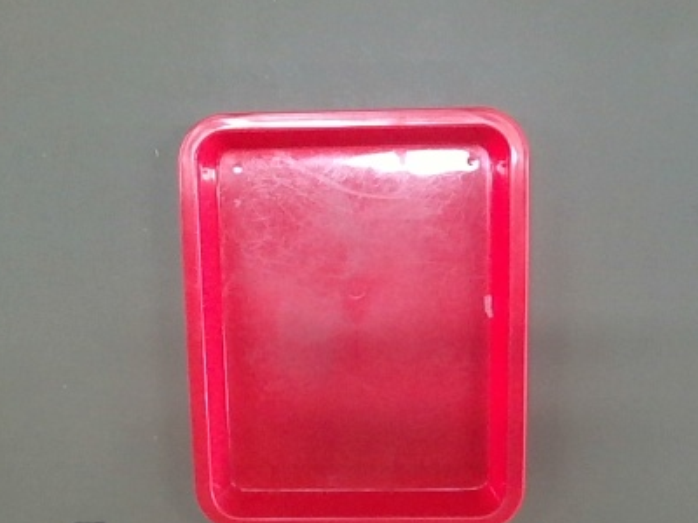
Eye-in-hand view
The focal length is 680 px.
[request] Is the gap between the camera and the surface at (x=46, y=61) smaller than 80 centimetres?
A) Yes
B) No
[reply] A
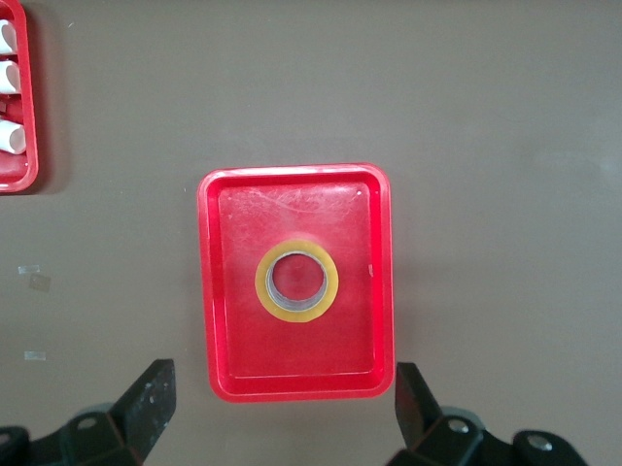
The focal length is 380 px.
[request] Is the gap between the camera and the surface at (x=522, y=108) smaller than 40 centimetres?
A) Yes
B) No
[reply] B
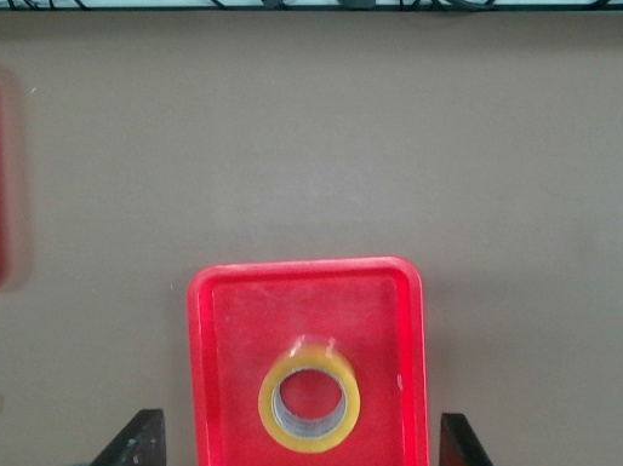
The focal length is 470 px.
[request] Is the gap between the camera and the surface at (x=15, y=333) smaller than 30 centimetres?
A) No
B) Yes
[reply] A
